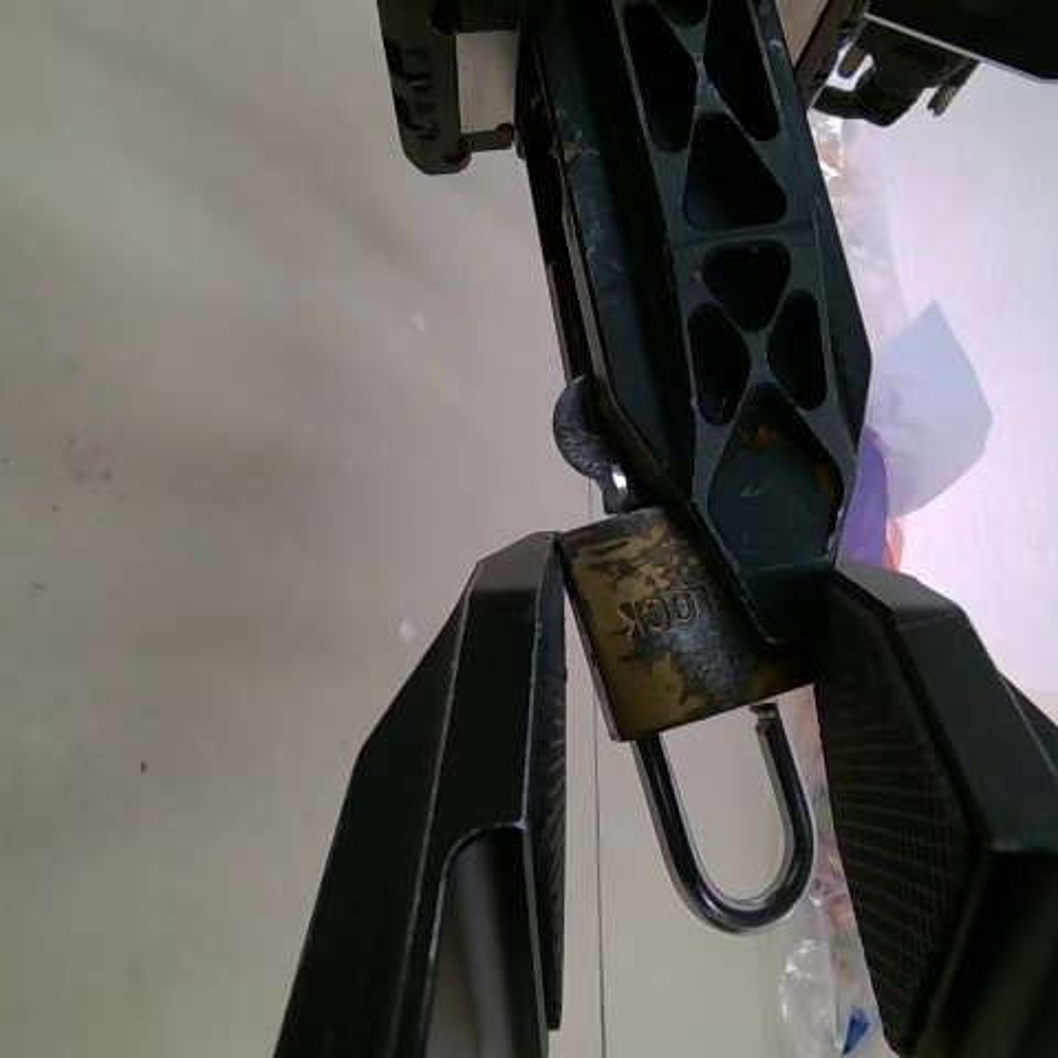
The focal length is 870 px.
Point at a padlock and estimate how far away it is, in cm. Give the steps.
Position in the image: (675, 655)
Endpoints: (632, 514), (790, 909)
Size in the image = √((790 − 632)² + (909 − 514)²) = 425 px
True size ≈ 4.6 cm
Depth = focal length × true size ÷ size in the image = 870 × 4.6 ÷ 425 = 9.4 cm
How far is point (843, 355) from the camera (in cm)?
9.4
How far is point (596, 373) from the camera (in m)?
0.10
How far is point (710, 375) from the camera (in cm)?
9.3
